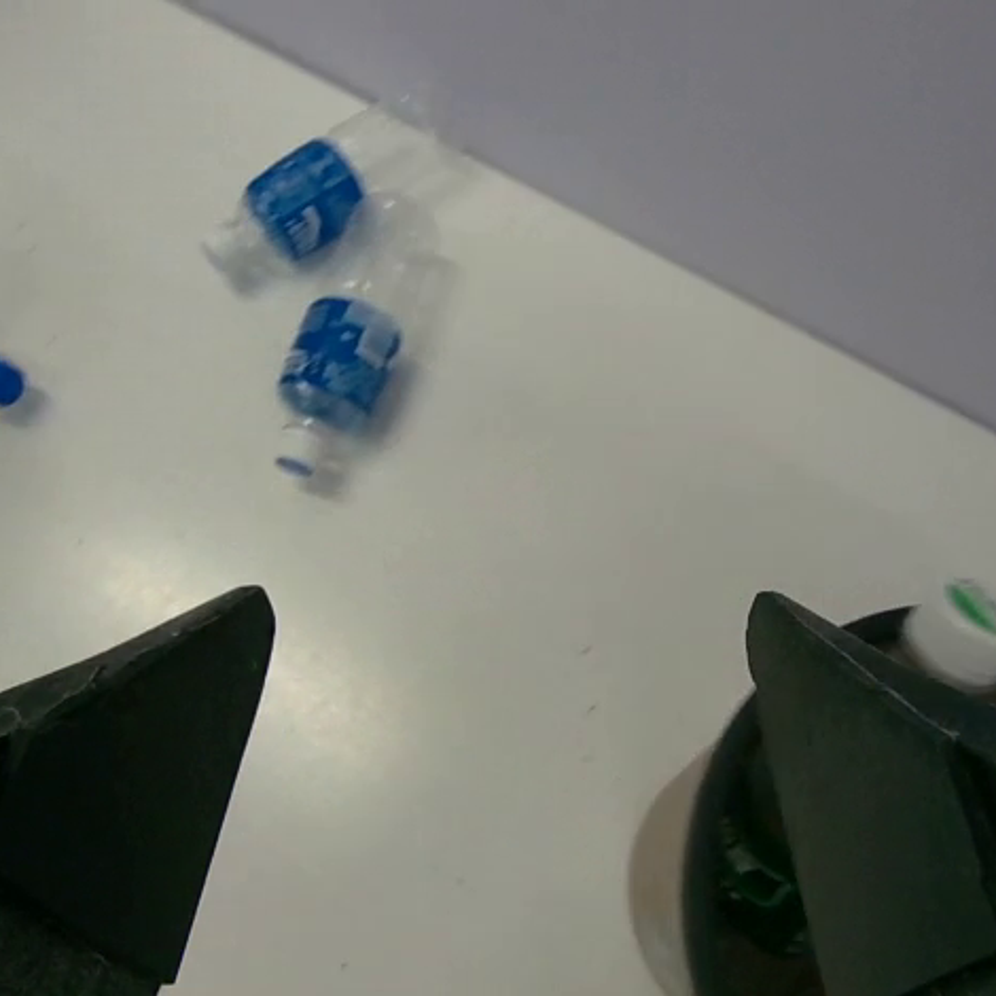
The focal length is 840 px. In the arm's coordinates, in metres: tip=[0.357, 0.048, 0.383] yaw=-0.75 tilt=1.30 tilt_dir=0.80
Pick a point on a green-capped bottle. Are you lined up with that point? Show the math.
Green-capped bottle: pixel (967, 630)
Where the gripper would land, going straight down: (493, 798)
Gap right in the picture: about 0.143 m
Gap up in the picture: about 0.025 m
Picture right, in the arm's axes = (cos(yaw), sin(yaw)) = (cos(-0.75), sin(-0.75)) = (0.732, -0.682)
Picture up, in the arm's axes = (-sin(yaw), cos(yaw)) = (0.682, 0.732)
Move = gap right * picture right + gap up * picture up = 0.143 * (0.732, -0.682) + 0.025 * (0.682, 0.732) = (0.122, -0.079) m
Goal = tip + move = (0.357, 0.048) + (0.122, -0.079) = (0.479, -0.031) m
Length of the move = sqrt(0.122^2 + (-0.079)^2) = 0.145 m
Lined up (within 0.02 m)? 0.145 >= 0.02, so no
